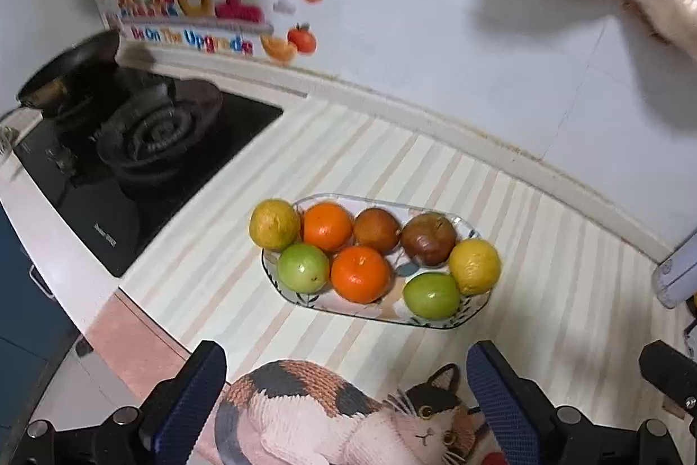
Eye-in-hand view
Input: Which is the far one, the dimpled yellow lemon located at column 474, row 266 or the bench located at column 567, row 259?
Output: The bench.
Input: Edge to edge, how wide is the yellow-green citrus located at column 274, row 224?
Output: 5.5 centimeters.
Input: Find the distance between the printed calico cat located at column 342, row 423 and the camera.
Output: 31.9 centimeters.
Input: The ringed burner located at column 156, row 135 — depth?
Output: 51.9 centimeters.
